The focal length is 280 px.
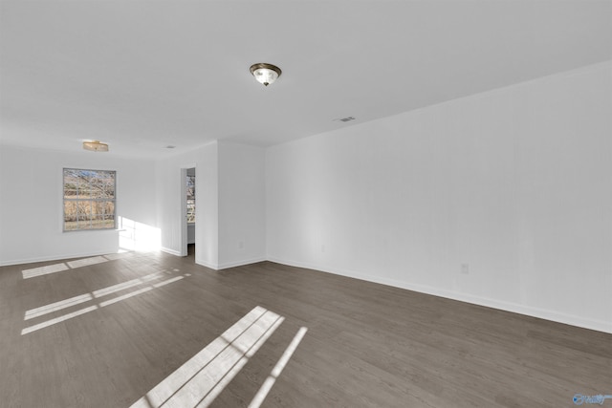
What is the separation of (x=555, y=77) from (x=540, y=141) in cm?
64

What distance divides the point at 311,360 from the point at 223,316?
52.3 inches

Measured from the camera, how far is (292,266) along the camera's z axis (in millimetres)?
5555

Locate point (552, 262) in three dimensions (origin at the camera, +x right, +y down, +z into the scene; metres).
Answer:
(2.54, 0.60, 2.89)

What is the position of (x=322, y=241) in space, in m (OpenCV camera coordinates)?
(0.30, 0.68, 5.11)

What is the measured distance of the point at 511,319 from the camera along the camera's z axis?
2.93 m

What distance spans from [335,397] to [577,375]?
5.80 feet

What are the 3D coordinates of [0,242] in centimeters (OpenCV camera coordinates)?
(-618, 77, 568)

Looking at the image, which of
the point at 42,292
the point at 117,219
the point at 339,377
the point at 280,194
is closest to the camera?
the point at 339,377

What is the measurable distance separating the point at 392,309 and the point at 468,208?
153 cm

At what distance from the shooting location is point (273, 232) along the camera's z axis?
5996 millimetres

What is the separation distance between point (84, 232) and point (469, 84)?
8169 millimetres

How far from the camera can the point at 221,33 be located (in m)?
2.03

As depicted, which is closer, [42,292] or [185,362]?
[185,362]

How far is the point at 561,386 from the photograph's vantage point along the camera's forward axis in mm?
1904

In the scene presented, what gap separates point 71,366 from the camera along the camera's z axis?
86.3 inches

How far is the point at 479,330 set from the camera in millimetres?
2721

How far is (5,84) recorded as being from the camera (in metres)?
2.79

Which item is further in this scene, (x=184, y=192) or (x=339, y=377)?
(x=184, y=192)

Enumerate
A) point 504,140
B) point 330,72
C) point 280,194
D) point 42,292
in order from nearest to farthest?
point 330,72
point 504,140
point 42,292
point 280,194

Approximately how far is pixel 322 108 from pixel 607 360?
11.8ft

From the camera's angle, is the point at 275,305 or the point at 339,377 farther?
the point at 275,305

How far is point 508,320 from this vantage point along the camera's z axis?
9.53 ft
